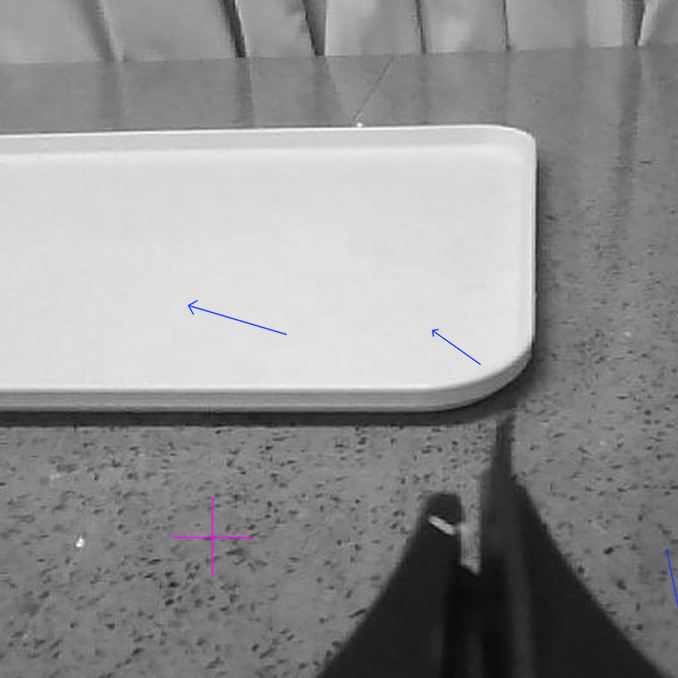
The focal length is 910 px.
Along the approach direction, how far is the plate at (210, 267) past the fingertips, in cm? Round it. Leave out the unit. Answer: 26
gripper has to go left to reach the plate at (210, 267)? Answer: Yes
